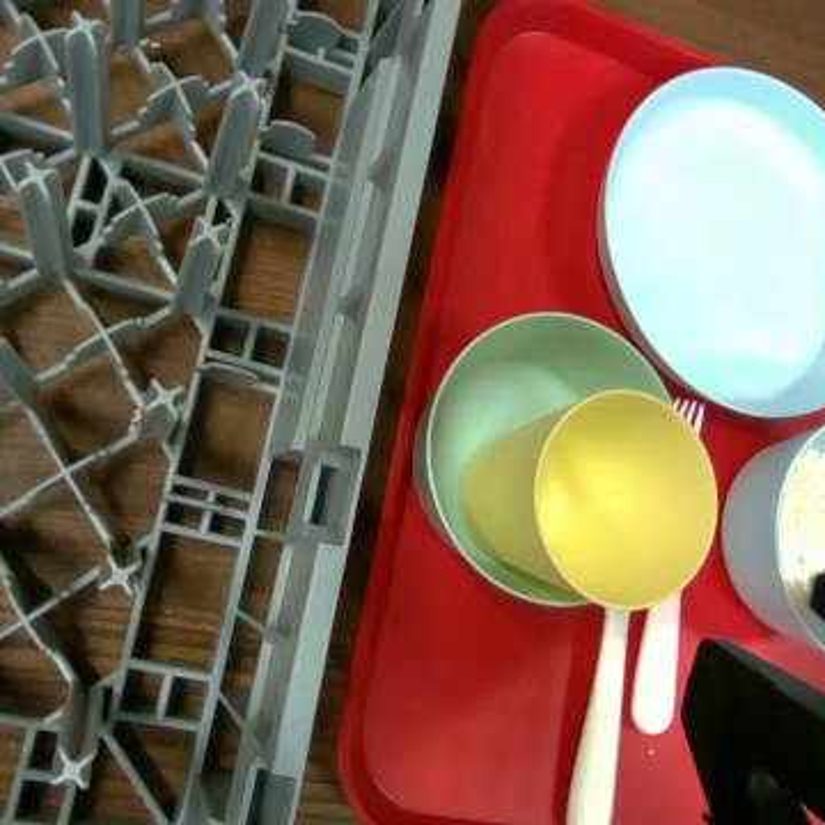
Determine the axial distance between the fingertips and the red tray at (475, 663).
about 0.18 m
For alignment with the thin white utensil at (654, 695), how should the TCP move across and up or down in its own frame?
right: 0.15 m, then down: 0.20 m
Would the gripper have to move left or right to meet the yellow cup at (592, 484)?
right
For the red tray at (475, 663), what's the left/right correction for the gripper?
right: 0.06 m
The yellow cup at (592, 484): still ahead of the fingertips after they advance 0.5 m in the direction they face?
no
